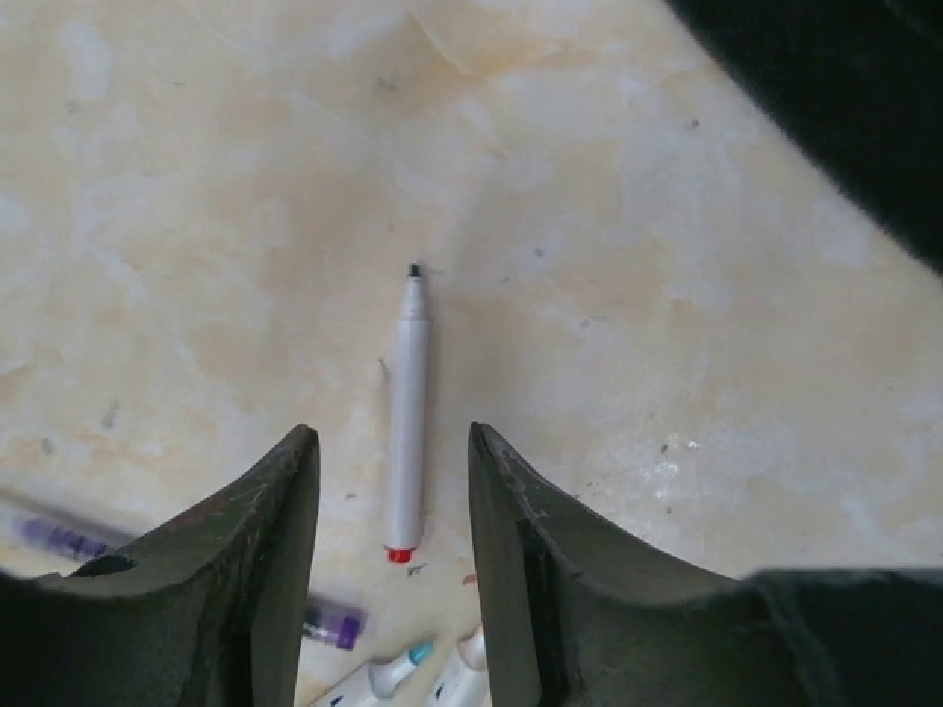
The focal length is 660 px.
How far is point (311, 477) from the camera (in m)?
0.129
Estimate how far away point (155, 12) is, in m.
0.200
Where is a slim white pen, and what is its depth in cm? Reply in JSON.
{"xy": [409, 374], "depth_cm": 19.4}
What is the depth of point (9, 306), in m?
0.212
